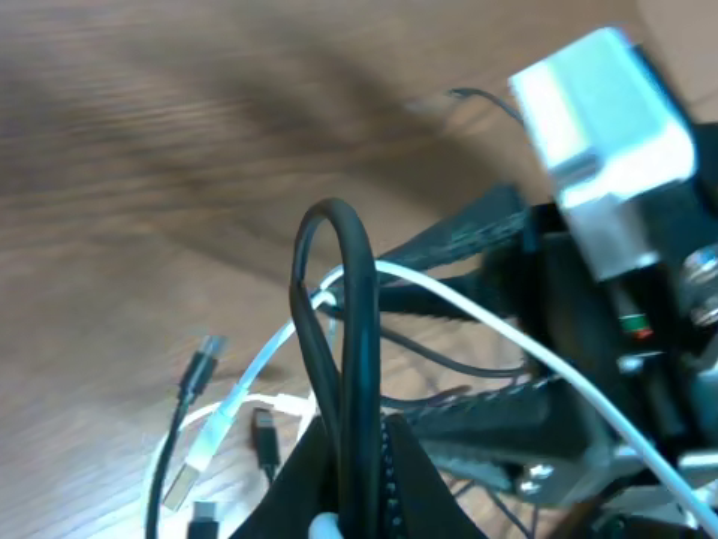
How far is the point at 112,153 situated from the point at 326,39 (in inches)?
8.86

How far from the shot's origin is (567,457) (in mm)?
123

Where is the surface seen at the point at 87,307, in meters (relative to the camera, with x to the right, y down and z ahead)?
(-0.174, 0.025, 0.310)

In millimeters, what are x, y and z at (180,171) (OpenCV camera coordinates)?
(-132, -72, 358)

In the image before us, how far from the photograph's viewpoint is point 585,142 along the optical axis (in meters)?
0.104

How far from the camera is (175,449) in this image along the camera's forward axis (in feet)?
1.036

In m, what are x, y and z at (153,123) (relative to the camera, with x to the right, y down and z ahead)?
(-0.152, -0.107, 0.357)

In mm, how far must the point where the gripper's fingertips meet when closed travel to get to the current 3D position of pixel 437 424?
51

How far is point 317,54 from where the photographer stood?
44.2cm

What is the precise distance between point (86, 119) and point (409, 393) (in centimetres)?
31.9

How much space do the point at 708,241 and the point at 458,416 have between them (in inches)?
2.98

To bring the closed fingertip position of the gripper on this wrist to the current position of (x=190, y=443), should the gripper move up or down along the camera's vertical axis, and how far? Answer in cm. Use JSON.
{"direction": "down", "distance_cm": 8.2}

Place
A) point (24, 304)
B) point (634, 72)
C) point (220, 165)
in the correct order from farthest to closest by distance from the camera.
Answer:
1. point (220, 165)
2. point (24, 304)
3. point (634, 72)

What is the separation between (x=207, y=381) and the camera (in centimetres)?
33.4

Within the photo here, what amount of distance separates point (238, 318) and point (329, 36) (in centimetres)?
27.8

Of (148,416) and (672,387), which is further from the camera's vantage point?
(148,416)

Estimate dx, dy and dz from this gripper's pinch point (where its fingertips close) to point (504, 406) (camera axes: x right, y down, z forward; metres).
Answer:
(0.042, 0.005, 0.041)

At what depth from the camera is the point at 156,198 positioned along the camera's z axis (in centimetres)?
34.6

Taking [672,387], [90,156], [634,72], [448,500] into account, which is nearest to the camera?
[448,500]

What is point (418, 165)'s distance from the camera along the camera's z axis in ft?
1.534

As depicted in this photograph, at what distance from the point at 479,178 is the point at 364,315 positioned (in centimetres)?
44.3

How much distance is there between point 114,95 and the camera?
348 millimetres

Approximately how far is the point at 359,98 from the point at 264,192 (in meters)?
0.142

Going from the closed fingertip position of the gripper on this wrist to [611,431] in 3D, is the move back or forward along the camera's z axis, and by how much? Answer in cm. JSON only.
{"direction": "forward", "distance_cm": 2.8}

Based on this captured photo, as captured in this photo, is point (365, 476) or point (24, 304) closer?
point (365, 476)

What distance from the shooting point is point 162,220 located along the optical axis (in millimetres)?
344
